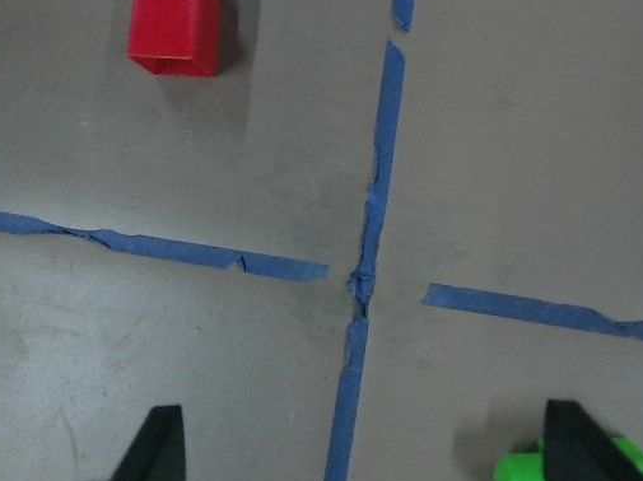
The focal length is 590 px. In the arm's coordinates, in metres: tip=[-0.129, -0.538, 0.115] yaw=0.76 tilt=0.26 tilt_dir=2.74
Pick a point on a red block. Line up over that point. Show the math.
Red block: pixel (177, 9)
Spot straight below the gripper: (371, 361)
Error right in the image ≈ -0.079 m
Error up in the image ≈ 0.156 m
Image right, in the arm's axes = (cos(yaw), sin(yaw)) = (cos(0.76), sin(0.76)) = (0.725, 0.689)
Image up, in the arm's axes = (-sin(yaw), cos(yaw)) = (-0.689, 0.725)
Move = error right · image right + error up · image up = -0.079 · (0.725, 0.689) + 0.156 · (-0.689, 0.725) = (-0.165, 0.059) m
New position = tip + move = (-0.129, -0.538) + (-0.165, 0.059) = (-0.294, -0.479) m
Distance to move = √((-0.165)² + 0.059²) = 0.175 m
Lined up before moving (within 0.02 m)? 0.175 ≥ 0.02, so no
